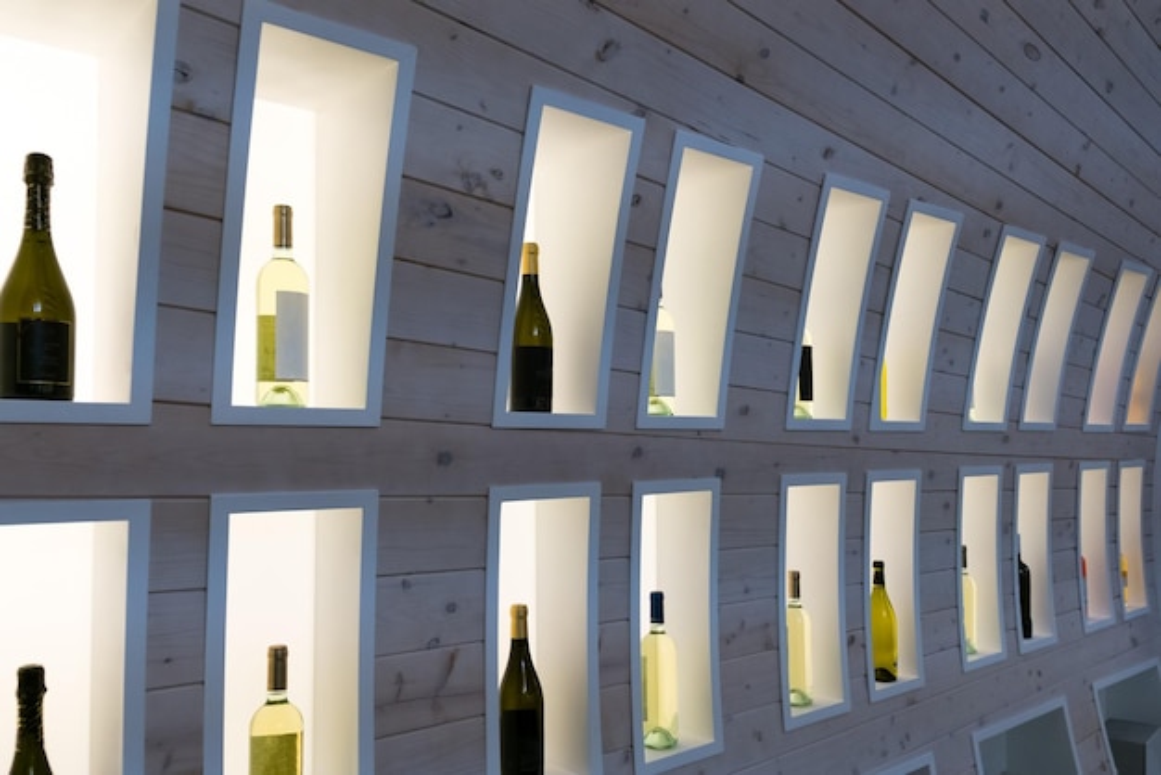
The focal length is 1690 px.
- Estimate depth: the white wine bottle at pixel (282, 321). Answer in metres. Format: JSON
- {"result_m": 2.660}
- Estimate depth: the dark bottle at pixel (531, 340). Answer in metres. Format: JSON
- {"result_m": 3.066}
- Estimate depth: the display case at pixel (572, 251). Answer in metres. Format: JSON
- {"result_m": 3.069}
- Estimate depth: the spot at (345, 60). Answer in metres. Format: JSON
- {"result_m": 2.652}
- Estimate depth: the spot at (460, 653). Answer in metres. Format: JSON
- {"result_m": 2.769}
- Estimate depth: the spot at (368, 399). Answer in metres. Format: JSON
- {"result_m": 2.655}
